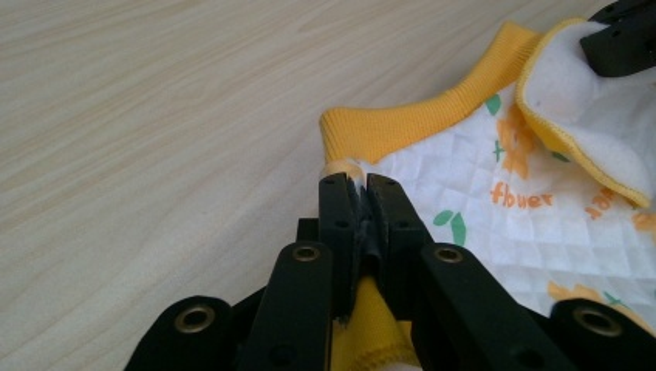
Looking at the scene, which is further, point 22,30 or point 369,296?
point 22,30

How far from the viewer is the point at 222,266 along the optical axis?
14.8 cm

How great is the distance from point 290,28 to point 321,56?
0.095 ft

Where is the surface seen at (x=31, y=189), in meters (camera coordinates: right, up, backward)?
(-0.137, -0.002, -0.154)

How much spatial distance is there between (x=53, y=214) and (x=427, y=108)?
169 mm

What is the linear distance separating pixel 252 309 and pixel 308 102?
0.457ft

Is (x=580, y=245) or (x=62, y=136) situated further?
(x=62, y=136)

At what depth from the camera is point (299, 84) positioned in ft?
0.629

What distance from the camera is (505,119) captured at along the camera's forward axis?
5.24 inches

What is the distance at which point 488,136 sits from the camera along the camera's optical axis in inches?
5.23

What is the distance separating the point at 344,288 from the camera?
80 millimetres

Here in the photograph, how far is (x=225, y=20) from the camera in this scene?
8.15 inches

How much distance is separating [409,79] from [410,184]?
0.100 metres

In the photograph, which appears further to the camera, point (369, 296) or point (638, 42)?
point (638, 42)

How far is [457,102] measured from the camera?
0.442ft

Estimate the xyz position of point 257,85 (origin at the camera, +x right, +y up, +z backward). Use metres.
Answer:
(-0.040, 0.056, -0.189)

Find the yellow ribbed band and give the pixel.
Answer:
[401,127]

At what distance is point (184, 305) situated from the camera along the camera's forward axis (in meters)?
0.061
